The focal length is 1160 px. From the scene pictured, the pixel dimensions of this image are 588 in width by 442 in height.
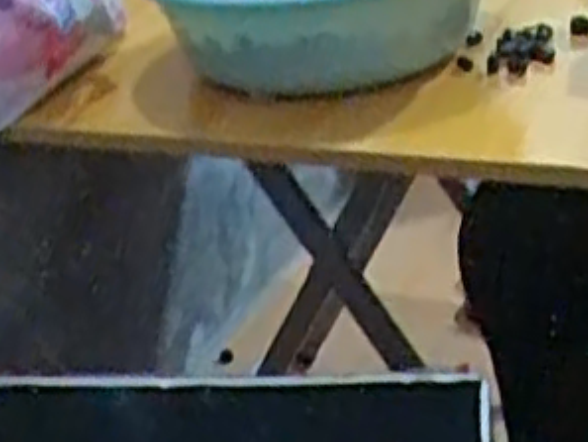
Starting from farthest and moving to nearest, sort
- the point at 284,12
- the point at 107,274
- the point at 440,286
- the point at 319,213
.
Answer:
the point at 440,286 → the point at 107,274 → the point at 319,213 → the point at 284,12

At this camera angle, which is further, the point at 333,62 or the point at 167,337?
the point at 167,337

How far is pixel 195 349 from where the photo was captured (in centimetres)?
148.2

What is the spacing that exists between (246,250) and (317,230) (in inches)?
17.17

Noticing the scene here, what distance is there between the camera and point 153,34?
107.0cm

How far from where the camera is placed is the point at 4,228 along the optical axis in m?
1.01

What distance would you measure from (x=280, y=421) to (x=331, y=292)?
0.27 metres

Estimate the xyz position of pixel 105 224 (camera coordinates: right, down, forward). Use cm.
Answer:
(-21.6, 0.4, 134.3)

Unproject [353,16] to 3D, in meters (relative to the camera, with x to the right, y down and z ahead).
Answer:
(0.044, -0.149, 0.847)

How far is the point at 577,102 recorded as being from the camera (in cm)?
87.6

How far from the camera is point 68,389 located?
0.86m

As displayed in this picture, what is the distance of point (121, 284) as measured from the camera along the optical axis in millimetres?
1373

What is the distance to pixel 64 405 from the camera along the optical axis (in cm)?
87.4

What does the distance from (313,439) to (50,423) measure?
19.9cm

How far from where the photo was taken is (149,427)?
873 millimetres

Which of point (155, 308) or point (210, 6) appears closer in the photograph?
point (210, 6)

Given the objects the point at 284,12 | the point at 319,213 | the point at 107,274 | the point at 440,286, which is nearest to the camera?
the point at 284,12

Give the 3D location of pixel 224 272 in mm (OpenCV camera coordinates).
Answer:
(-89, 66, 1510)

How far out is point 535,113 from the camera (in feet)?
2.84

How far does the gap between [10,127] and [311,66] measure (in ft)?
0.81

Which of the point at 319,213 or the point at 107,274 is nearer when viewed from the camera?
the point at 319,213

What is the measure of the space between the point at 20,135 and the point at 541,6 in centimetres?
62.6

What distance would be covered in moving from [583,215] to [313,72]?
0.768ft
